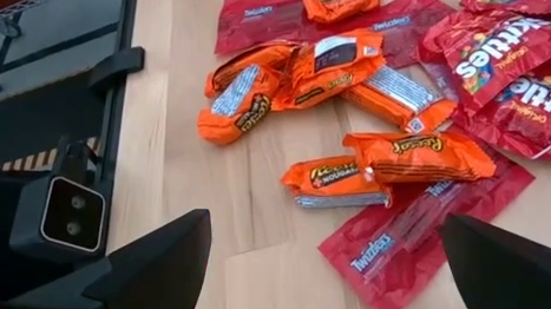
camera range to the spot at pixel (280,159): 0.26 m
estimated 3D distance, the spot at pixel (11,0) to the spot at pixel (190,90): 1.79 m
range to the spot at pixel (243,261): 0.23 m
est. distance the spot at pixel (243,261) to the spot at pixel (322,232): 0.05 m
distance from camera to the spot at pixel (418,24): 0.26 m
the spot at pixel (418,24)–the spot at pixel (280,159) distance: 0.13 m
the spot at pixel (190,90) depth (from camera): 0.32 m
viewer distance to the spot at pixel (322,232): 0.22 m
